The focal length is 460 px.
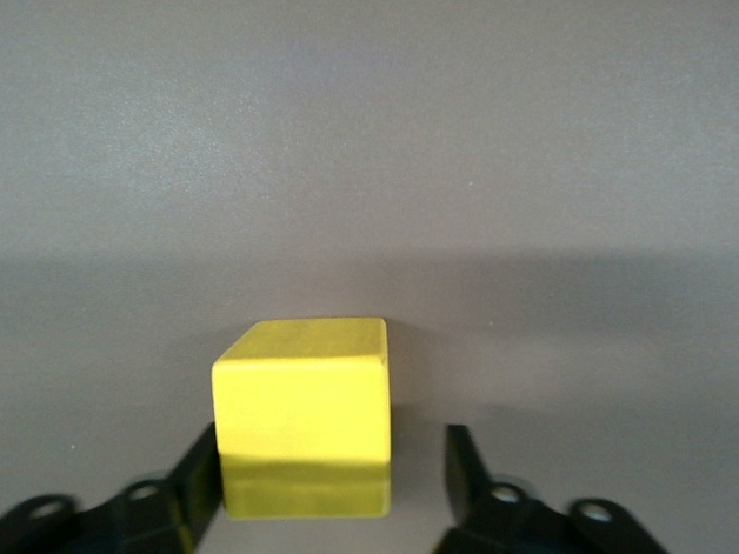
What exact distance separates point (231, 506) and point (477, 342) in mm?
99

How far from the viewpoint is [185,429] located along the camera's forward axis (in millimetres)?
183

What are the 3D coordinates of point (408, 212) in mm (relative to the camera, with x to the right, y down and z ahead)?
(14, -23, 166)

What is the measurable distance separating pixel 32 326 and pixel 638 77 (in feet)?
0.802

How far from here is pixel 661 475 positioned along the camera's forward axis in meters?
0.175

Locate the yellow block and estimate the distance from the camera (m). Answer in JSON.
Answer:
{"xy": [306, 406], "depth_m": 0.126}

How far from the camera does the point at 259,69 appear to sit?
161 mm

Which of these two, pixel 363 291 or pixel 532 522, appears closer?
pixel 532 522

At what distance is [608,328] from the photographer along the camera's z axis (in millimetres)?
168

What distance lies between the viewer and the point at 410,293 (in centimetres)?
17.0

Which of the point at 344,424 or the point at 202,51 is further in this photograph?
the point at 202,51

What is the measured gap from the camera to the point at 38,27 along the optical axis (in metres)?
0.163

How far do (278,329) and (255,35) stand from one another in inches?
4.08

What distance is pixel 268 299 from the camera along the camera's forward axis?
0.173 meters

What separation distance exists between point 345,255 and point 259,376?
6.0 cm

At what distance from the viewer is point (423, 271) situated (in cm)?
16.9

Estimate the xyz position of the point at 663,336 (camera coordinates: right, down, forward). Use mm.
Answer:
(109, 22, 168)
